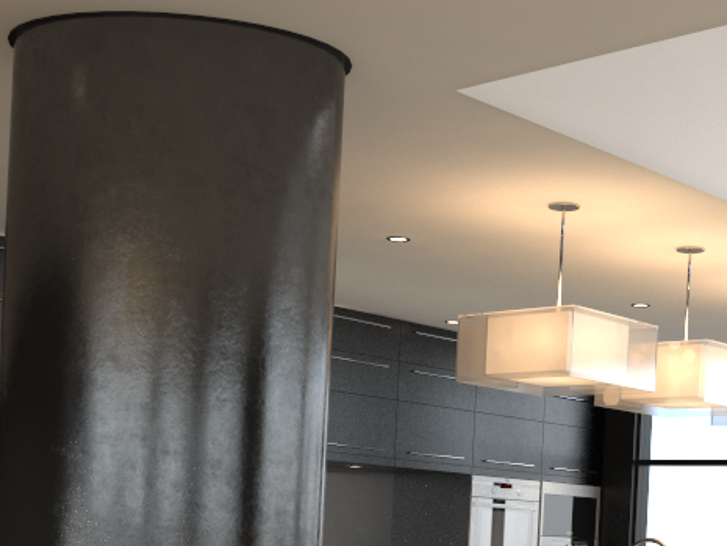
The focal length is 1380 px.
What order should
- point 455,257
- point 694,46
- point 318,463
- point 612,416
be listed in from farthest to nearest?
point 612,416 → point 455,257 → point 694,46 → point 318,463

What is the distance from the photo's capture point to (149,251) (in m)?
3.57

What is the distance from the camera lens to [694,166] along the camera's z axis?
16.5ft

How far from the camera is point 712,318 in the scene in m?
7.73

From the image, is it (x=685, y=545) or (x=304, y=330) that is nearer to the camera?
(x=304, y=330)

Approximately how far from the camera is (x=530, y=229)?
229 inches

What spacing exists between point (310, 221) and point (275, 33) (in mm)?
477

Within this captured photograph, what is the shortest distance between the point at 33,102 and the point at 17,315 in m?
0.55

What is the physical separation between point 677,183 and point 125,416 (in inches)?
92.7

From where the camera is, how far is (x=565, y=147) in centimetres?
462

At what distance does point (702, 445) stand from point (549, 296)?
2575mm

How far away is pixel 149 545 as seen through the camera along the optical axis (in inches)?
135

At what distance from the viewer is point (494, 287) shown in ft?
23.5

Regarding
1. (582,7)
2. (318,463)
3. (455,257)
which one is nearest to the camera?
(582,7)

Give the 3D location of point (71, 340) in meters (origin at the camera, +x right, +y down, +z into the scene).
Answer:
(-0.74, 0.17, 3.56)

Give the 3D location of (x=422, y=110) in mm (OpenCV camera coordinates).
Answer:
(182, -479, 4325)

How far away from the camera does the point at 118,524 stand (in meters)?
3.45

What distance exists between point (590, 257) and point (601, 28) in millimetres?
2797

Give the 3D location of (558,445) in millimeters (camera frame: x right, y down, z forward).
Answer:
(1336, 1160, 9365)

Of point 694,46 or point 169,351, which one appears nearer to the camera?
point 169,351

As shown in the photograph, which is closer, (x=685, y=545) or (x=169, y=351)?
(x=169, y=351)

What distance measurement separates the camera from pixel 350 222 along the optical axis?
589cm

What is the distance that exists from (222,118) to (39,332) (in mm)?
717
